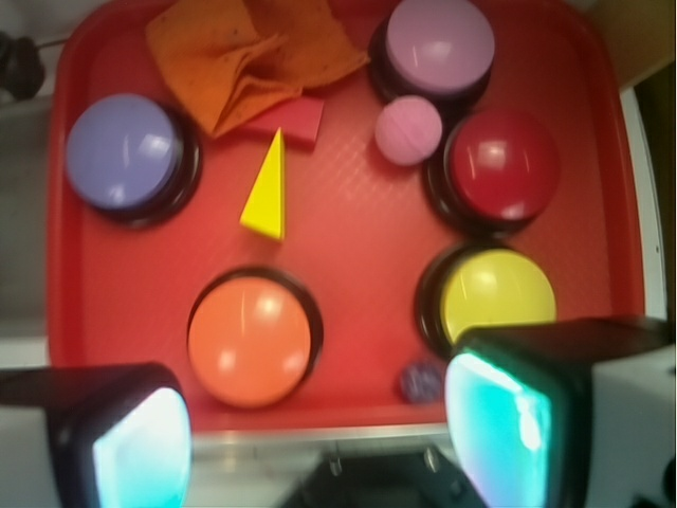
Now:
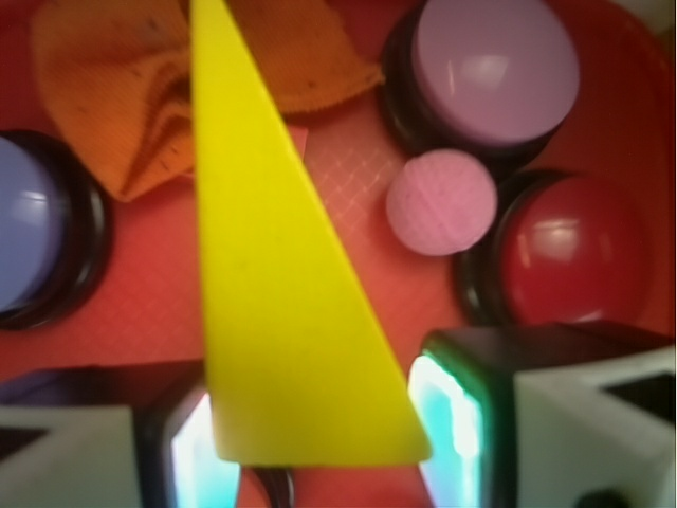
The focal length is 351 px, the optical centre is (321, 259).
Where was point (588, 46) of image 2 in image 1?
[519, 29]
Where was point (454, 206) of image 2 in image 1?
[412, 124]
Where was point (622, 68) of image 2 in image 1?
[548, 42]
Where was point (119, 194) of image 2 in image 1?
[212, 131]
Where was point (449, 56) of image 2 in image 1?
[407, 41]
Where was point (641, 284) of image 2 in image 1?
[551, 174]
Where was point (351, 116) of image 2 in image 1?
[352, 85]
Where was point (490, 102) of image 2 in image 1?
[434, 65]
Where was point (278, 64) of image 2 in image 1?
[305, 55]
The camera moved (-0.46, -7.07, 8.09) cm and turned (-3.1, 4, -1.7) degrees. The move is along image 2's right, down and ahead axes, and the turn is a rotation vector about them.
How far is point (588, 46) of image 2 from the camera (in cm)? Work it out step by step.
In image 1: (519, 29)
Lens distortion: too large to triangulate
Estimated depth ≈ 17.2 cm
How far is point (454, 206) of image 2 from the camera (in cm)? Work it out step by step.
In image 1: (412, 124)
Lens distortion: small
With the camera's turn undone = (412, 124) rotated by (3.1, -4, 1.7) degrees = (392, 107)
Disparity in y = 107 - 206 = -99 px
Pixels from centre = 107 - 259 = -152 px
Depth = (focal length * move down - pixels from centre * move ahead) / disparity = (351 * (-7.07) - (-152) * 8.09) / (-99) = (-2481.57 - (-1229.68)) / (-99) = -1251.89 / (-99) = 12.6 cm
